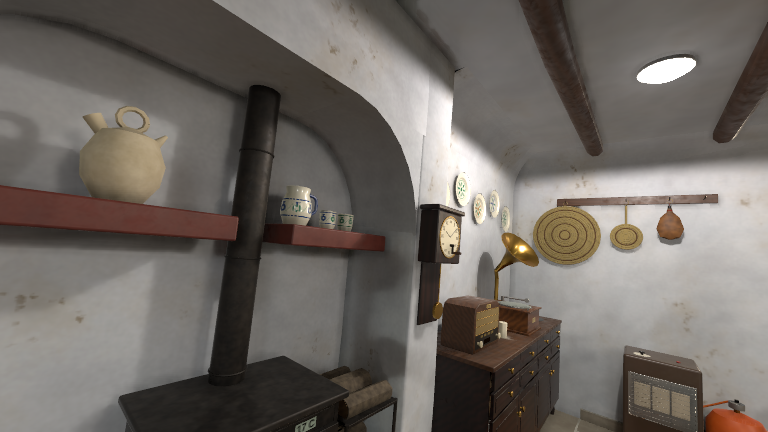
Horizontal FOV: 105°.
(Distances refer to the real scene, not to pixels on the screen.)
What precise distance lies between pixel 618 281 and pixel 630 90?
1710 mm

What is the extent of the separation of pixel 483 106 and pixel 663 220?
1.830m

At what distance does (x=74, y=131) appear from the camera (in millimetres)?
864

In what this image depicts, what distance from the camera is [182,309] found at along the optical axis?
1.071 metres

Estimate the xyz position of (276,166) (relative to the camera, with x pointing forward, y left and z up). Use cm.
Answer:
(135.2, 48.5, 22.3)

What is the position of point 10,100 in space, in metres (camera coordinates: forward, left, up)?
(0.777, 0.969, 0.300)

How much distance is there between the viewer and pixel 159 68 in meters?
1.017

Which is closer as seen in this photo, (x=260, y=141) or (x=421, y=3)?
(x=260, y=141)

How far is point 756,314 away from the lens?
216.0cm

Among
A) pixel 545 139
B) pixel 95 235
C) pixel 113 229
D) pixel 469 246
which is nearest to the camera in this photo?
pixel 113 229

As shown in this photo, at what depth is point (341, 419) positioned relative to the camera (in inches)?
44.84

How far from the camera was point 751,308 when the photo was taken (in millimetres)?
2178

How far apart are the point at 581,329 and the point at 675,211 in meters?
1.281

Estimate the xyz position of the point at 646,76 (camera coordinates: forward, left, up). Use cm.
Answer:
(160.2, -140.4, 74.6)

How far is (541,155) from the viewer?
118.83 inches

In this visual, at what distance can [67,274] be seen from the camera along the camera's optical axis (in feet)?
2.794

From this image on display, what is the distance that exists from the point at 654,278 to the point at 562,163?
1256mm

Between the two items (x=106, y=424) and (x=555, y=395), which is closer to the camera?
(x=106, y=424)

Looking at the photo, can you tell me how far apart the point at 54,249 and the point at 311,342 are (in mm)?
1018

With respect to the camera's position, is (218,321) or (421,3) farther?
(421,3)

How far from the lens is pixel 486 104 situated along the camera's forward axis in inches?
83.17

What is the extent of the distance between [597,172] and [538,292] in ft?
4.260

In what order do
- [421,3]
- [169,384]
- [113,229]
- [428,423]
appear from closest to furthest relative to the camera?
1. [113,229]
2. [169,384]
3. [421,3]
4. [428,423]
